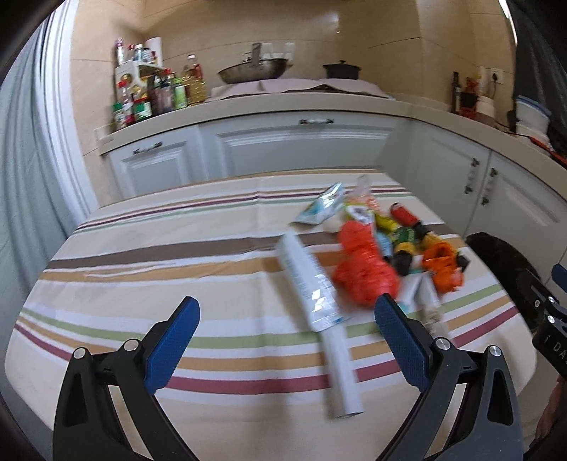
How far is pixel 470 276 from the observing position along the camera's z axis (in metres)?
0.194

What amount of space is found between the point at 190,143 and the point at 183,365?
27.06 inches

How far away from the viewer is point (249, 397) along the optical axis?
125 millimetres

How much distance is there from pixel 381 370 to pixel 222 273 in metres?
0.184

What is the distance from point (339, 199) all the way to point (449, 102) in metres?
0.987

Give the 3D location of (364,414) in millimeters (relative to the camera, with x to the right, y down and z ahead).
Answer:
(55, 125, 108)

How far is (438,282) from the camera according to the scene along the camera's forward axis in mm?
175

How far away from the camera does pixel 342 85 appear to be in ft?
2.162

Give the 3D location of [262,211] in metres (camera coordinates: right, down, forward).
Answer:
(-0.036, -0.040, 0.332)

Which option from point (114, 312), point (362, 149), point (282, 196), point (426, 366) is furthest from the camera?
point (362, 149)

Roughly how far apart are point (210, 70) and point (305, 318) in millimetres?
1288

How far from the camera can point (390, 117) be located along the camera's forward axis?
2.202 feet

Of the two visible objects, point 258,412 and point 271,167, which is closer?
point 258,412

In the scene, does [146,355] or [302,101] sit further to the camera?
[302,101]

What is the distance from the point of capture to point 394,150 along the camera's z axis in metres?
0.759

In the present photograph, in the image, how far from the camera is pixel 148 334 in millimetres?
71

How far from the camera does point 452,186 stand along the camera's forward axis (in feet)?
1.849

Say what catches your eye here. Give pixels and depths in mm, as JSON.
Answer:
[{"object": "orange wrapper", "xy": [443, 266], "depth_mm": 177}, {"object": "silver-blue packet", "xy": [322, 207], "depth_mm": 290}, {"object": "wok", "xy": [253, 70], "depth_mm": 665}, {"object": "long white tube", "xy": [315, 305], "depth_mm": 175}, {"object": "black pot", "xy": [342, 68], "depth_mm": 748}, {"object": "crumpled red-orange bag", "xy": [361, 272], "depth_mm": 174}]
